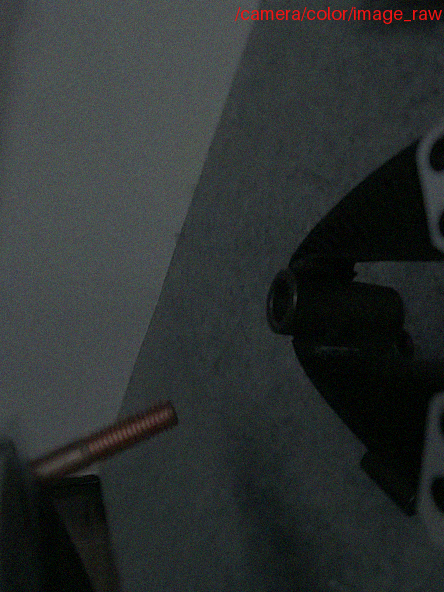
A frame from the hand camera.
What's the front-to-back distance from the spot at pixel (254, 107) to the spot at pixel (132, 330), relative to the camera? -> 18.1 cm
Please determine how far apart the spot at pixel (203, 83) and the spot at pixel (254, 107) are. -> 7.5 cm
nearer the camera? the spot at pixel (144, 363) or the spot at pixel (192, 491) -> the spot at pixel (192, 491)
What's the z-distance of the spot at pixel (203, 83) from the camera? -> 43.6 cm
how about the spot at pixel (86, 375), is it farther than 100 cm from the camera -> no
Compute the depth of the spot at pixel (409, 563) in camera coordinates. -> 22.1 cm
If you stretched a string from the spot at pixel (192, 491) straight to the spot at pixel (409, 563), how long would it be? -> 25.3 cm
